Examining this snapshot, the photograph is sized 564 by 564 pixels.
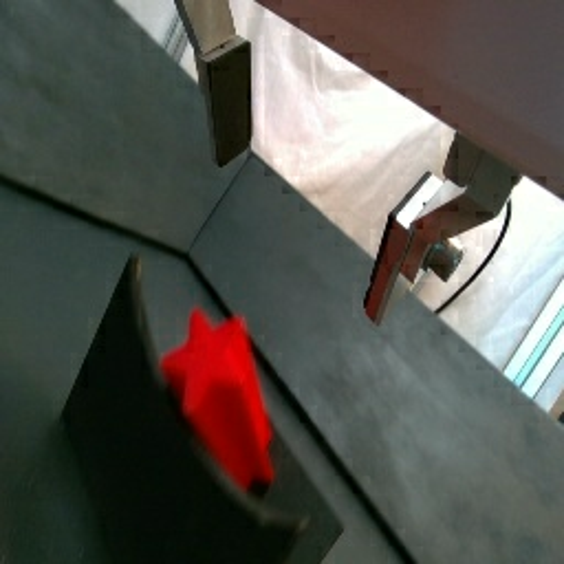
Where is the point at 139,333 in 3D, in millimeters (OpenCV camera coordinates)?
(-60, 16, 153)

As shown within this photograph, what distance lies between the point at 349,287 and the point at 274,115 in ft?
1.173

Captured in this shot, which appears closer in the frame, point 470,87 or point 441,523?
point 470,87

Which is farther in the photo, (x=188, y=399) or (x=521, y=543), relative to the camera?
(x=521, y=543)

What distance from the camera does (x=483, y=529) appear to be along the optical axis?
0.295 metres

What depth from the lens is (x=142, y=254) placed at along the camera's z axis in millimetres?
393

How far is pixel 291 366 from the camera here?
1.234 feet

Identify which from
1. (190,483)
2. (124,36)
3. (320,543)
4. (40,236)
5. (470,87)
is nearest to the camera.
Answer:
(470,87)

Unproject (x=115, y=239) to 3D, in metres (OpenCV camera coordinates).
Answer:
(-0.175, -0.037, 0.376)

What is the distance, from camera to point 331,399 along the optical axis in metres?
0.357

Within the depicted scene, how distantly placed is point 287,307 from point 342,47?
34.5 centimetres

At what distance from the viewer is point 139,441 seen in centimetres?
14.5

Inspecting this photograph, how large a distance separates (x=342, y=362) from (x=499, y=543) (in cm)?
17.8

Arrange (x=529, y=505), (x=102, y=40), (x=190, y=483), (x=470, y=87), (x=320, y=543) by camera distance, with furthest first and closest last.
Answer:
(x=102, y=40) > (x=529, y=505) > (x=320, y=543) > (x=190, y=483) > (x=470, y=87)

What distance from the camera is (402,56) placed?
0.074 m

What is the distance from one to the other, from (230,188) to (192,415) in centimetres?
45.2

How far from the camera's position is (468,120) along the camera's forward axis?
7.0 centimetres

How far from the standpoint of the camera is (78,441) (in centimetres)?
16.8

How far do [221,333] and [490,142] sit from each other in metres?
0.103

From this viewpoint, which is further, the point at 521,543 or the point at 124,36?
the point at 124,36

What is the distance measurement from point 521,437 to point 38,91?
534 mm

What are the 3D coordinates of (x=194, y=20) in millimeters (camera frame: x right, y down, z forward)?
(-30, -74, 129)

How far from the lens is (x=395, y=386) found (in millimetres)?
367
